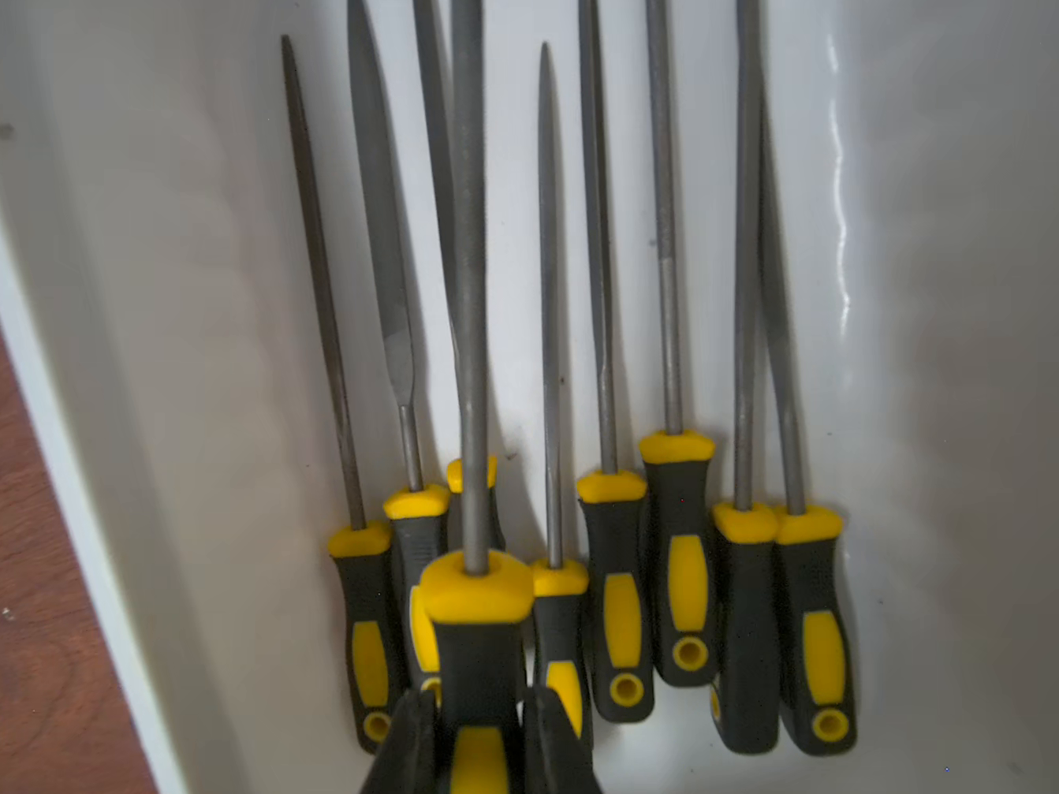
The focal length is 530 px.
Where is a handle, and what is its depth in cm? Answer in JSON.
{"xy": [815, 646], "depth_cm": 13.0}
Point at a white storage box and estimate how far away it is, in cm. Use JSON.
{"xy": [1015, 113], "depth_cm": 8.5}
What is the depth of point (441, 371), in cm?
13.6
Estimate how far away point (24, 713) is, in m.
0.180
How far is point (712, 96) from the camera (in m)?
0.117
